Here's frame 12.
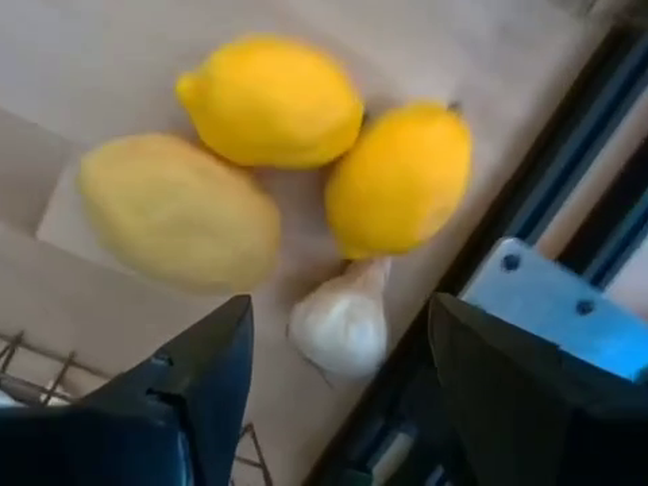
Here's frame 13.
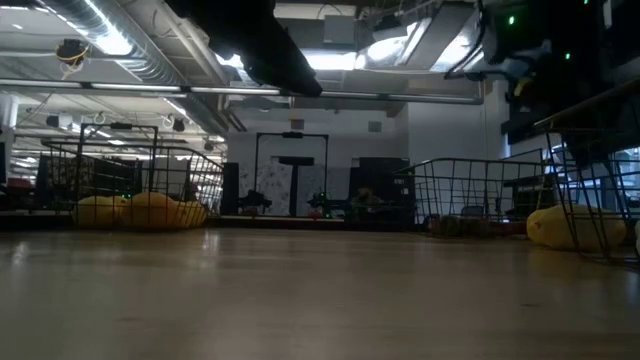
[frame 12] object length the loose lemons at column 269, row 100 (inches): 2.6
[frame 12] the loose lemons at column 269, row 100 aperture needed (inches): 1.8
